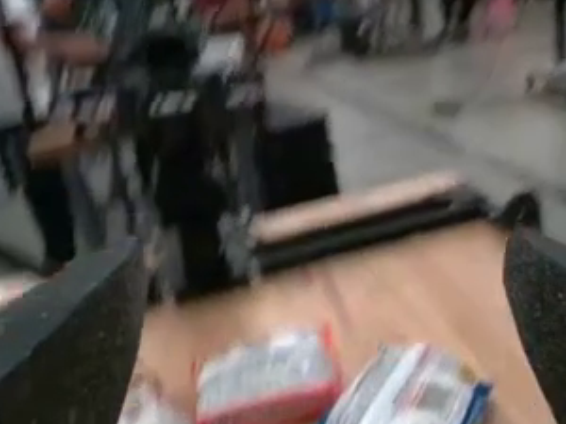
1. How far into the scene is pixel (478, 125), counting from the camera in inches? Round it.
About 151 in.
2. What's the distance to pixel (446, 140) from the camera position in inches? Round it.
About 143 in.
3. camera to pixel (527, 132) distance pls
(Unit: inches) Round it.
About 140 in.
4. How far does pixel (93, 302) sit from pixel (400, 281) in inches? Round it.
About 25 in.
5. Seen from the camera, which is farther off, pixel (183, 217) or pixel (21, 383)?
Pixel (183, 217).
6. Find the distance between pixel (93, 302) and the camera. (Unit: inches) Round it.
About 3 in.
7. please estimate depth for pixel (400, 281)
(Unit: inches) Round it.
About 28 in.
